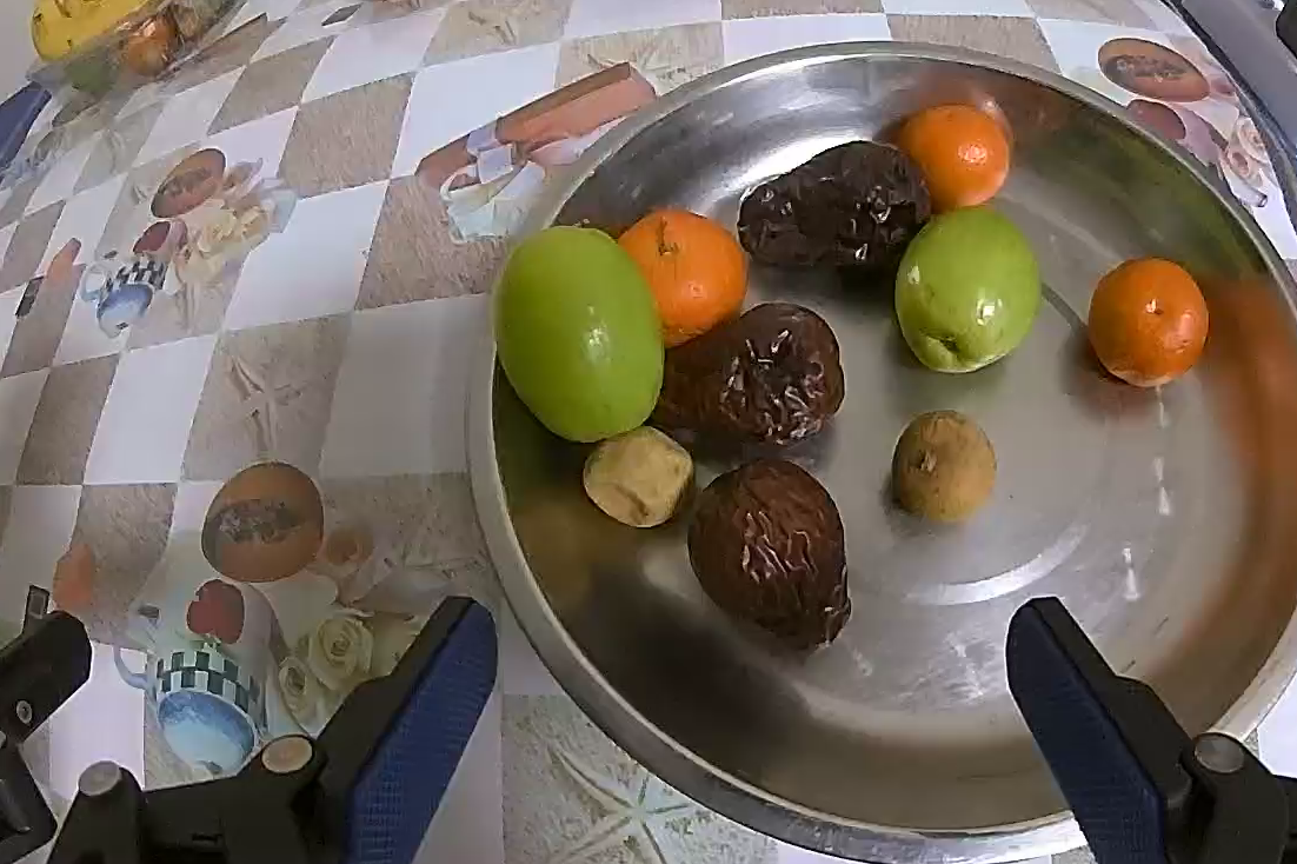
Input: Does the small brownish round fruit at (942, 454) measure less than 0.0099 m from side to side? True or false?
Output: False.
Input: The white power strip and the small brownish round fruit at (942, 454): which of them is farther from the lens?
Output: The white power strip, I'd say.
